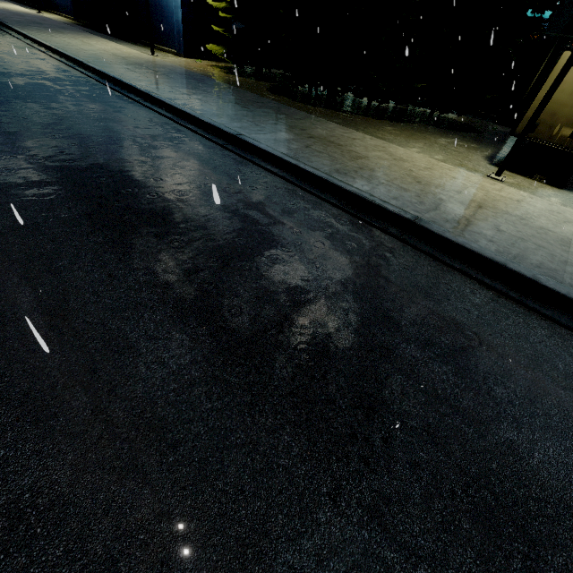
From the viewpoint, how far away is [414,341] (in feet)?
11.5

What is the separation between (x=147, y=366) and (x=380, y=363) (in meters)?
2.41

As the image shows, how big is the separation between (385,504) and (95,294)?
3.52 metres

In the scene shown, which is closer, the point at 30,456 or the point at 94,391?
the point at 30,456

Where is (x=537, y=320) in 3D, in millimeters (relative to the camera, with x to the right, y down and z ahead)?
(3705, 509, 4227)

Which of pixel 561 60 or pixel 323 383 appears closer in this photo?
pixel 323 383

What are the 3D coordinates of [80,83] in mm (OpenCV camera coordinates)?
(-7676, -7543, 10656)

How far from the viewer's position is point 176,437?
90.9 inches

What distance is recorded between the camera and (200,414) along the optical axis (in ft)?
8.11

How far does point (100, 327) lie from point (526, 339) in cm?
526

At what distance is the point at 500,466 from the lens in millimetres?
2549

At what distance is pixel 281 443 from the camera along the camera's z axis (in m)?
2.40

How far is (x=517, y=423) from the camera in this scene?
2.89 meters

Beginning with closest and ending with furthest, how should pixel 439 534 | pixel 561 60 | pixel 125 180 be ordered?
1. pixel 439 534
2. pixel 125 180
3. pixel 561 60

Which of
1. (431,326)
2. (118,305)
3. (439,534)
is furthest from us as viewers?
(431,326)

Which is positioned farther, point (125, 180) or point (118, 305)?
point (125, 180)

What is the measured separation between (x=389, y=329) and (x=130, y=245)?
12.1ft

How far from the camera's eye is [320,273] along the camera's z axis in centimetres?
425

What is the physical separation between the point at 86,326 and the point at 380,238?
15.4 feet

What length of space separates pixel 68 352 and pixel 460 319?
15.3 ft

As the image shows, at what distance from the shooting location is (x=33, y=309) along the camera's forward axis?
3.00 metres

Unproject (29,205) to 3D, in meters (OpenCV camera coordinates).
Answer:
(-3.93, -1.24, 4.37)

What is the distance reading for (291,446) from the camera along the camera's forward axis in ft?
7.86
